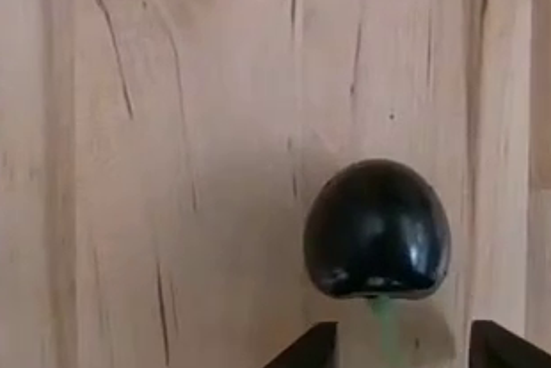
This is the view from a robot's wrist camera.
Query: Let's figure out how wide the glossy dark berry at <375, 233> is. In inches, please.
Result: Around 0.9 in across.
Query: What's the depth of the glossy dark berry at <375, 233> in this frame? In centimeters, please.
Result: Close to 9.2 cm.
